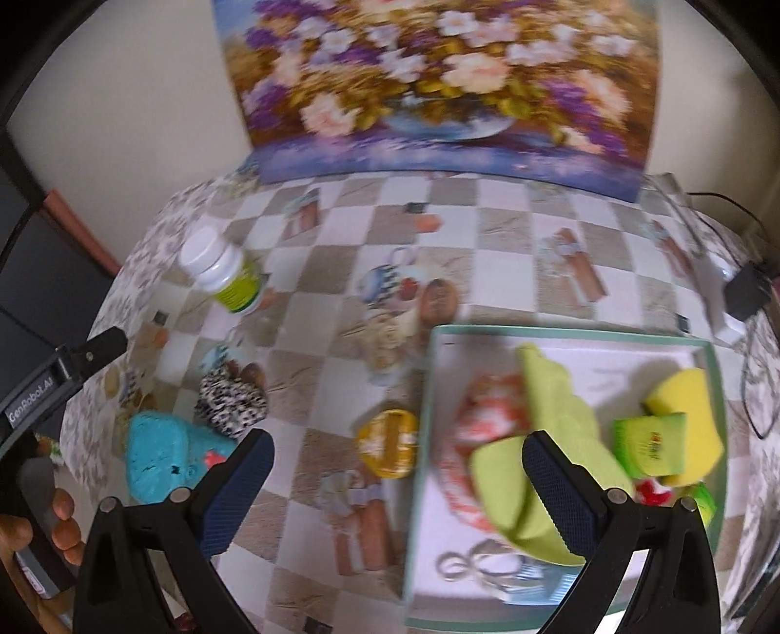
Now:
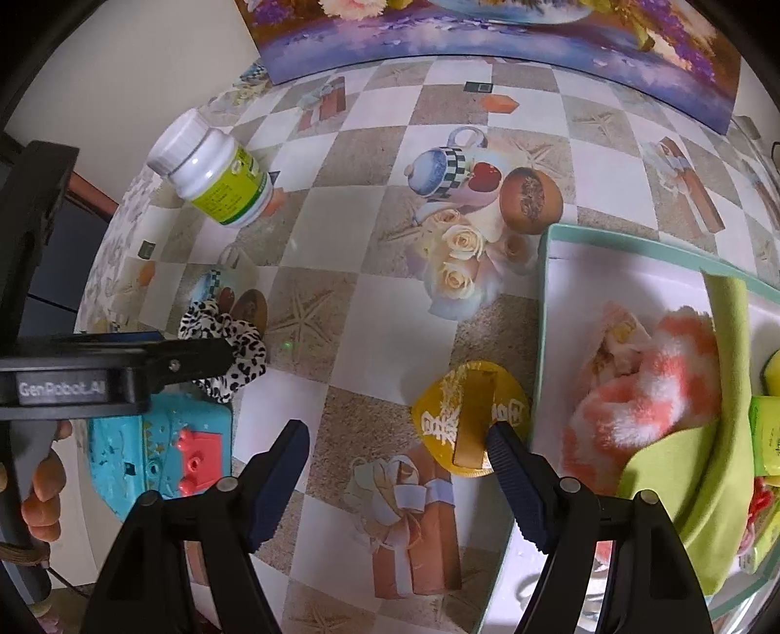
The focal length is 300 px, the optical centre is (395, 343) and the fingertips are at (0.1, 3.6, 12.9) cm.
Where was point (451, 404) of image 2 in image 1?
[378, 434]
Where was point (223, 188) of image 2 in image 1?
[233, 289]
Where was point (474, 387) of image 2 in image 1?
[392, 425]
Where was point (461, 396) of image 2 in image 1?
[385, 429]
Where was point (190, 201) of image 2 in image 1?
[210, 294]
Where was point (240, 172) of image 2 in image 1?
[245, 278]
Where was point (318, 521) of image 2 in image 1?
[298, 518]
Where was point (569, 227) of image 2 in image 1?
[450, 326]
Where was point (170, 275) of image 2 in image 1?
[184, 343]
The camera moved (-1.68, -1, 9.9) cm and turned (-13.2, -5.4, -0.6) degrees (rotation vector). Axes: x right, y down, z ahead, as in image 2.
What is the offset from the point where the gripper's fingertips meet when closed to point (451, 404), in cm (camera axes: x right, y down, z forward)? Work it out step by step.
In image 1: (378, 434)
Lens distortion: small
Corrected for the turn = (378, 434) rotated by (13.2, 5.4, 0.6) degrees = (406, 362)
Parallax in x = 406 - 451 = -45 px
Pixels from centre = 406 - 395 = 11 px
Depth = (focal length * move right - pixels from centre * move ahead) / parallax = (300 * (-1.68) - 11 * 9.9) / (-45) = (-504 - 108.9) / (-45) = -612.9 / (-45) = 13.6 cm
Right of the camera = (x - centre x) * depth / focal length = (451 - 395) * 13.6 / 300 = 2.5 cm
Down from the camera = (y - centre y) * depth / focal length = (404 - 343) * 13.6 / 300 = 2.8 cm
Offset = (right, down, depth) - fingertips = (2.5, 2.8, 13.6) - (0.1, 3.6, 12.9) = (2.4, -0.8, 0.7) cm
Would the fingertips close on that exact spot? maybe
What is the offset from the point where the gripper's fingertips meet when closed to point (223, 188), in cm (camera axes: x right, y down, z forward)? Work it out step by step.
In image 1: (233, 289)
Lens distortion: too large to triangulate
Depth by eye: about 16.2 cm
Right of the camera: about -11.9 cm
Down from the camera: about -10.7 cm
Offset = (right, down, depth) - fingertips = (-11.9, -10.7, 16.2) - (0.1, 3.6, 12.9) = (-12.0, -14.3, 3.3) cm
Would the fingertips close on that exact spot? no
